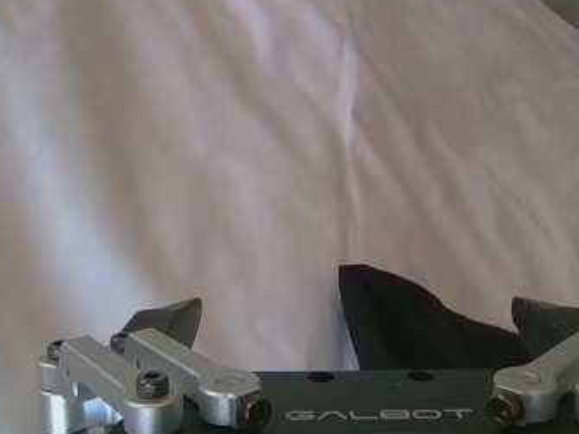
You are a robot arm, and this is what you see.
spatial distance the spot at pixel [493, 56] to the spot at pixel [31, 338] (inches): 25
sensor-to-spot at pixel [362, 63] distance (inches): 20
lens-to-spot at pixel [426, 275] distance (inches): 15
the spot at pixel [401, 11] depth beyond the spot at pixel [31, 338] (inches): 16
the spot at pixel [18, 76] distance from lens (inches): 12
